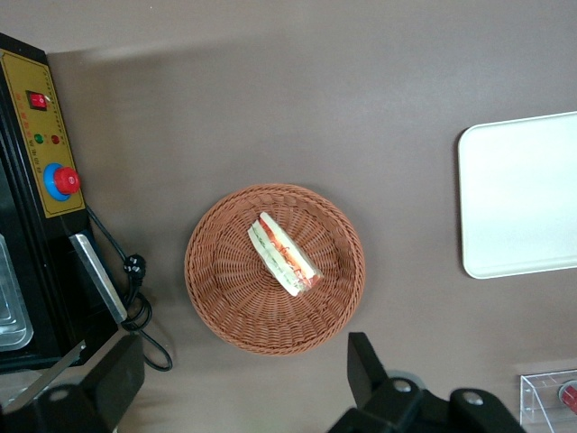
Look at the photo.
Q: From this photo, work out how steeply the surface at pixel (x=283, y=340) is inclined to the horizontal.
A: Roughly 51°.
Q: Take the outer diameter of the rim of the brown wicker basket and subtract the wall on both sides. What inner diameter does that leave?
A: Roughly 0.274 metres.
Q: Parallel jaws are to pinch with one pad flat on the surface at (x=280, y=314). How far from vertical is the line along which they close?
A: Roughly 13°.
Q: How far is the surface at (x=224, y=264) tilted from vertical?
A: Roughly 81°.
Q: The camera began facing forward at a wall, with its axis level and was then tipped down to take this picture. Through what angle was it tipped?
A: Roughly 79°.
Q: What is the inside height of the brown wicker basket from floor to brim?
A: Roughly 0.050 metres.
